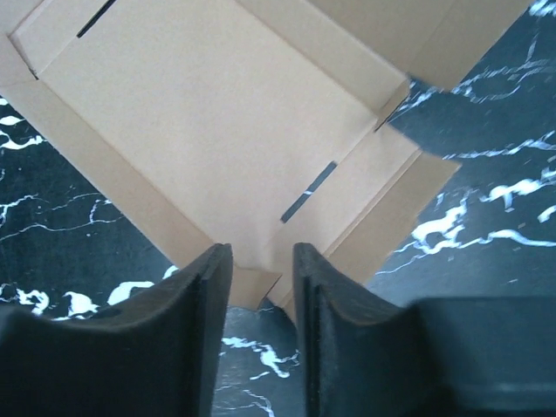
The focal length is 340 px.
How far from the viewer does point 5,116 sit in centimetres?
24.2

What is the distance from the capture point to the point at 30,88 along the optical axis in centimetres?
23.1

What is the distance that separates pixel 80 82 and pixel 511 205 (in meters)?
0.29

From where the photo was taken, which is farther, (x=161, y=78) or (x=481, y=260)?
(x=161, y=78)

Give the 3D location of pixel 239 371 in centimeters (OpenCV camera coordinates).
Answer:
(-2.4, 10.0, 21.0)

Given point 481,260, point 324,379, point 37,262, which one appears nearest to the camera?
point 324,379

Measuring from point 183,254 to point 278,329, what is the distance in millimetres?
74

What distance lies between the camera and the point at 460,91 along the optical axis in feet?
0.71

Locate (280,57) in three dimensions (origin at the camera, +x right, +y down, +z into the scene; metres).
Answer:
(0.002, -0.101, 0.228)

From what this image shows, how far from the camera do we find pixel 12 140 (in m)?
0.24

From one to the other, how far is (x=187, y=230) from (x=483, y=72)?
21.3 cm

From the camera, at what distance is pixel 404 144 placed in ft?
0.71

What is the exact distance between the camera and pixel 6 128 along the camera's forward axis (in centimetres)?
24.1

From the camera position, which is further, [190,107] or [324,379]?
[190,107]

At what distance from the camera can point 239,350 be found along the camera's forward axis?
0.21 meters

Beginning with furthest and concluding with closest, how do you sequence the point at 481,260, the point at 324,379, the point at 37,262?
the point at 37,262 > the point at 481,260 > the point at 324,379

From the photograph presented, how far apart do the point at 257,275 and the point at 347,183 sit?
0.263 feet

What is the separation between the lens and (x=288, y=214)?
21.7 centimetres

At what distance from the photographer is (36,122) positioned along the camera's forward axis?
0.21 metres

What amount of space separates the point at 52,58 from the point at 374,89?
0.23 m

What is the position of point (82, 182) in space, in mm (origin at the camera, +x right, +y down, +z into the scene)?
(-133, -17, 232)

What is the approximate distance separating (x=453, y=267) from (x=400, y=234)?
0.05 metres

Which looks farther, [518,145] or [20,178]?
[20,178]
